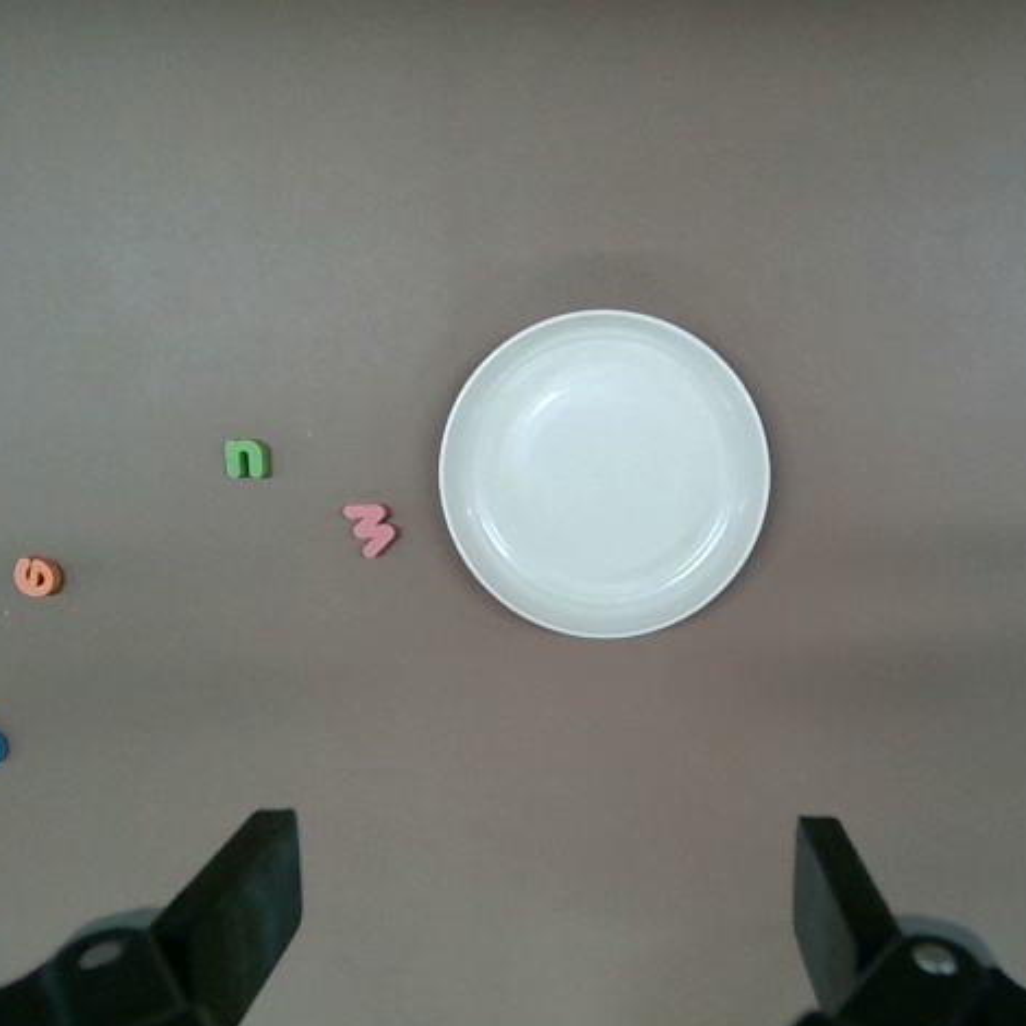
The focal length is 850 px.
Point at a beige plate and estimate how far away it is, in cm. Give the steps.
Pixel: (605, 472)
Endpoints: (439, 474), (771, 474)
Size in pixels = 771 − 439 = 332 px
Physical size ≈ 20.0 cm
Distance = focal length × physical size / size in pixels = 850 × 20.0 / 332 = 51.2 cm
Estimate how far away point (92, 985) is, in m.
0.10
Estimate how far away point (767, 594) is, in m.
0.54
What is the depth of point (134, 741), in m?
0.57
